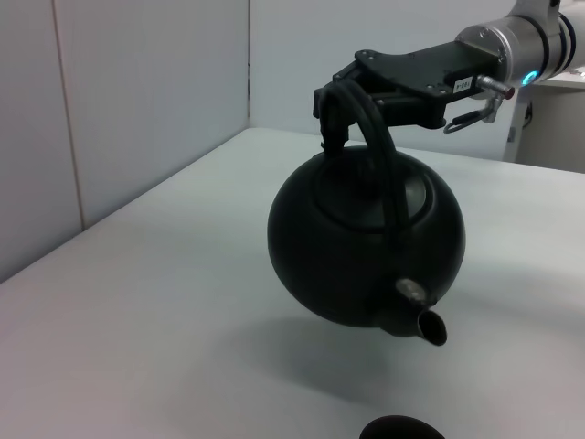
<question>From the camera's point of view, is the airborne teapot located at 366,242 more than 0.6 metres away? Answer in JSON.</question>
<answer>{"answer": false}</answer>
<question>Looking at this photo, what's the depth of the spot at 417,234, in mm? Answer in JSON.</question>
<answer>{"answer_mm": 318}</answer>
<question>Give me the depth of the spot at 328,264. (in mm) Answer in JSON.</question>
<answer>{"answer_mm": 323}</answer>
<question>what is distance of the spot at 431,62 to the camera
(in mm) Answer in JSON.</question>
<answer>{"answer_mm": 369}</answer>
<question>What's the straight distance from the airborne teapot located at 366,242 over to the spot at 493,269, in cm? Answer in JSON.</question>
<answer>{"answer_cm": 26.4}</answer>
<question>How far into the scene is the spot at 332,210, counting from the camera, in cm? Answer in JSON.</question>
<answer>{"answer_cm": 33.0}</answer>
